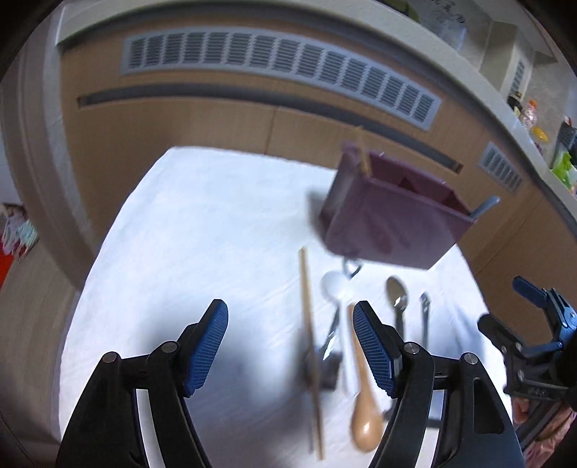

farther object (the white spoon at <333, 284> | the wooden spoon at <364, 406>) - The white spoon
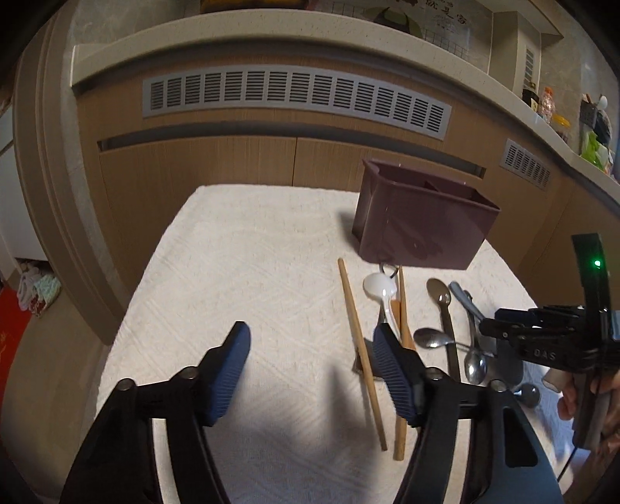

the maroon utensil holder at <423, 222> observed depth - 24.4 cm
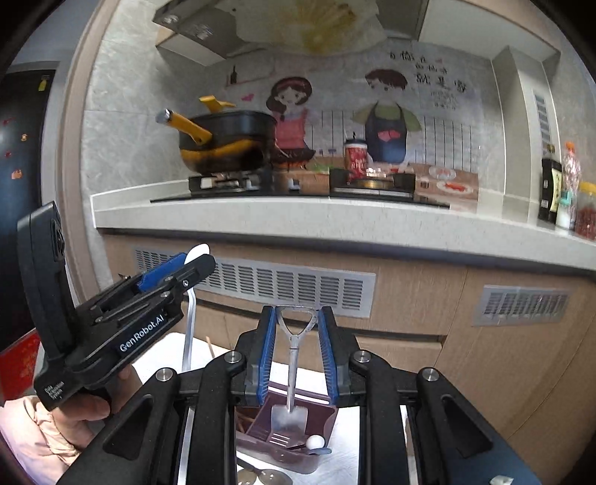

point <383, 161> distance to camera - 76.9 cm
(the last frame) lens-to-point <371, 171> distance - 79.3 cm
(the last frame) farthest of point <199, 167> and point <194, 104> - Point <194, 104>
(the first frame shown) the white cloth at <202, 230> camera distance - 23.0 cm
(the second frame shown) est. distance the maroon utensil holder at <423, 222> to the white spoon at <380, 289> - 9.1 cm
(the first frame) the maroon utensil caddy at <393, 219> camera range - 21.0 cm
